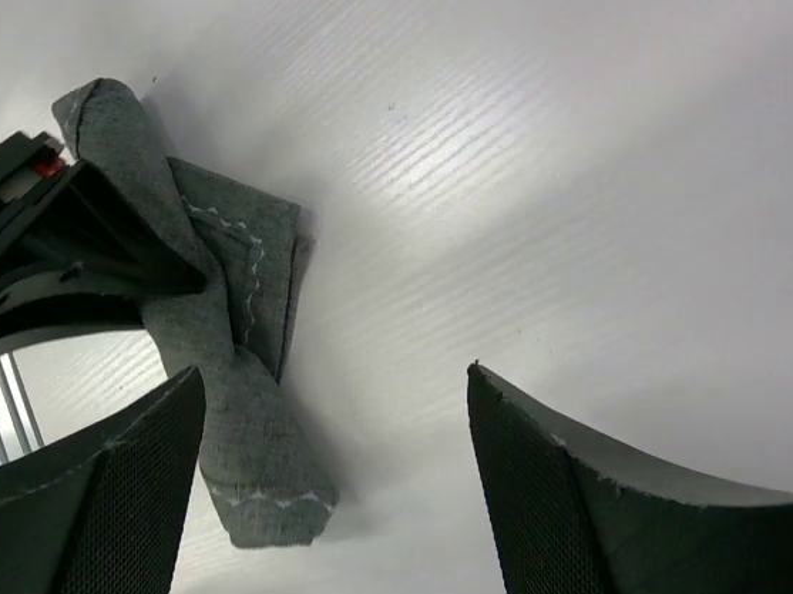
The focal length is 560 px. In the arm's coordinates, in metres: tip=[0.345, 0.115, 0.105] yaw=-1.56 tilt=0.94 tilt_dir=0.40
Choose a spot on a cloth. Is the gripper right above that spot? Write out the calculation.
Cloth: pixel (275, 499)
Going straight down, the gripper lands at: (441, 352)
Offset right in the image ≈ -0.068 m
Offset up in the image ≈ -0.065 m
Image right, in the arm's axes = (cos(yaw), sin(yaw)) = (cos(-1.56), sin(-1.56)) = (0.011, -1.000)
Image up, in the arm's axes = (-sin(yaw), cos(yaw)) = (1.000, 0.011)
Move = offset right * image right + offset up * image up = -0.068 * (0.011, -1.000) + (-0.065) * (1.000, 0.011) = (-0.066, 0.067) m
Target = tip + move = (0.345, 0.115) + (-0.066, 0.067) = (0.279, 0.182) m
Length of the move = sqrt((-0.066)^2 + 0.067^2) = 0.094 m
Lined up (within 0.02 m)? 0.094 >= 0.02, so no
